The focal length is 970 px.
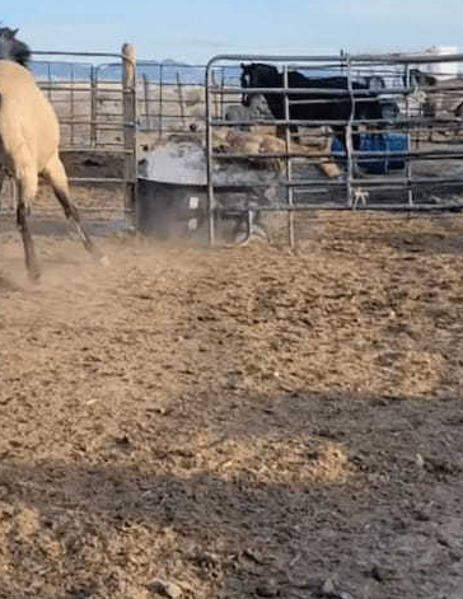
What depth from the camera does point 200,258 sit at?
7364 millimetres

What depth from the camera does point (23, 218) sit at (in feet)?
21.0

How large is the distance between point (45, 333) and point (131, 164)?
3606 mm

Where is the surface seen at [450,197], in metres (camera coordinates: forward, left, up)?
(11.15, -2.53, 1.17)

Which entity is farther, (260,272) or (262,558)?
(260,272)

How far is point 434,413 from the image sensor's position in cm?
383

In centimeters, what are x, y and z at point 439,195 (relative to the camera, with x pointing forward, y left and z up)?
(1150, -247, 124)

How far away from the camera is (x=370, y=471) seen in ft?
10.8

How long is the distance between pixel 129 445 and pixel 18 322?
200 cm

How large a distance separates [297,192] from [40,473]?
8723mm

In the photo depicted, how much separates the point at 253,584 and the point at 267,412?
1.30 metres

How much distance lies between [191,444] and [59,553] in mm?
864

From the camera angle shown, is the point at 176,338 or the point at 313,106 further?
the point at 313,106

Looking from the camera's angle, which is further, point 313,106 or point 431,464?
point 313,106

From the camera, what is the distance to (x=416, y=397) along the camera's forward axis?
403cm

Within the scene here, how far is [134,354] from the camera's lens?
4692mm

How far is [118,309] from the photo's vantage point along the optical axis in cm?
563

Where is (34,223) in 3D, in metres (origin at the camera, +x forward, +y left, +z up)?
(8.94, 1.81, 0.70)

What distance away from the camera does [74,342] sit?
4877 mm

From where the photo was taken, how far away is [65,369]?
174 inches

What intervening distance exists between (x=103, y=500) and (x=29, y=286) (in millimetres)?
3399

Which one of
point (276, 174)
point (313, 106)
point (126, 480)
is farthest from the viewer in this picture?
point (313, 106)

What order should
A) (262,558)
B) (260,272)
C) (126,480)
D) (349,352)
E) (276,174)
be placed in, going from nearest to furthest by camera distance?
1. (262,558)
2. (126,480)
3. (349,352)
4. (260,272)
5. (276,174)
